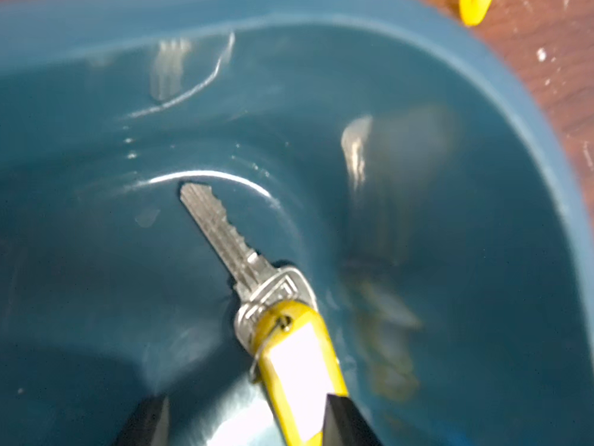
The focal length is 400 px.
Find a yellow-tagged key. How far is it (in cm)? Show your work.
Position in the image: (298, 364)
Edge pixels: (268, 397), (341, 373)
Apparent span = sqrt((341 - 268)**2 + (397 - 373)**2) = 77 px
Actual span ~ 2.1 cm
Depth = focal length * actual span / apparent span = 400 * 2.1 / 77 = 10.9 cm
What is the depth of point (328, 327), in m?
0.113
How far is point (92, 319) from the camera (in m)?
0.091
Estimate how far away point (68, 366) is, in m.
0.090
